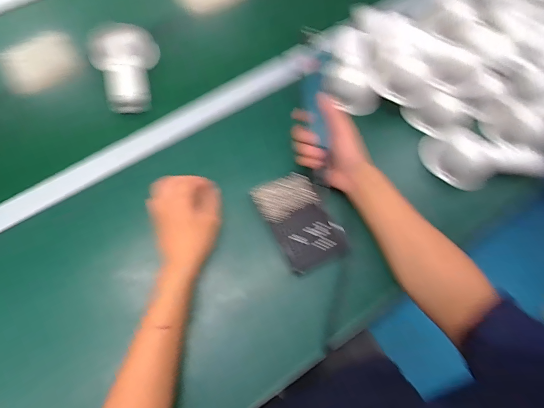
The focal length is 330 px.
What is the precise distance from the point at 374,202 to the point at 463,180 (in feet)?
0.65

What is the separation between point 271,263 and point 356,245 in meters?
0.13

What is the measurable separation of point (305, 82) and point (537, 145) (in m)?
0.41

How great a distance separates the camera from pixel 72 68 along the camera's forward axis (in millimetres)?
928

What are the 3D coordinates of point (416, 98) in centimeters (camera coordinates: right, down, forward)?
(23.5, -17.2, 55.9)

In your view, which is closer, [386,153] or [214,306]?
[214,306]

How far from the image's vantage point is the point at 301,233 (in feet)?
1.62

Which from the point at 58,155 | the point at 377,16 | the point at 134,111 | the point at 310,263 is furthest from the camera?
the point at 58,155

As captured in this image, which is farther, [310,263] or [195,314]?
[310,263]

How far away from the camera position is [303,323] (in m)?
0.45

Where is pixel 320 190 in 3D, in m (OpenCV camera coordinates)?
(0.072, -0.020, 0.510)

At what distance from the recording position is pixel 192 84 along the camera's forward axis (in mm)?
961

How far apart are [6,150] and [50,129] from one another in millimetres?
131

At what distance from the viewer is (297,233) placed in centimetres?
49.3

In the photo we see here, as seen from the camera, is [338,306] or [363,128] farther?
[363,128]

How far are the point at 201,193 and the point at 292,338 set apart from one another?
234mm

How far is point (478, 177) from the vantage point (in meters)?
0.56

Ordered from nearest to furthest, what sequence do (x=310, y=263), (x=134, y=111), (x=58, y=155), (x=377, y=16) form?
(x=310, y=263) < (x=134, y=111) < (x=377, y=16) < (x=58, y=155)

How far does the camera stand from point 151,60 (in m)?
0.59

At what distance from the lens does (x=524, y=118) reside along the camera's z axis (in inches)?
22.91

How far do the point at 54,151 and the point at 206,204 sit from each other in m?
0.70

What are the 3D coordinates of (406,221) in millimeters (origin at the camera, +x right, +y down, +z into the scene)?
(179, 23, 458)

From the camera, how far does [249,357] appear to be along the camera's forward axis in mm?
433
